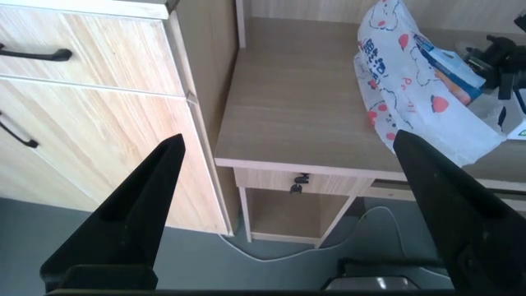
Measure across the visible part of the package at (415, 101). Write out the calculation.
Actual size ~ 34.3 cm
Endpoints: (359, 28), (464, 165)
Size in the image = sqrt((464 - 359)**2 + (165 - 28)**2) = 173 px
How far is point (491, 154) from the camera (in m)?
0.522
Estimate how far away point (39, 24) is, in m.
0.351
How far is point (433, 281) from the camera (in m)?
1.049
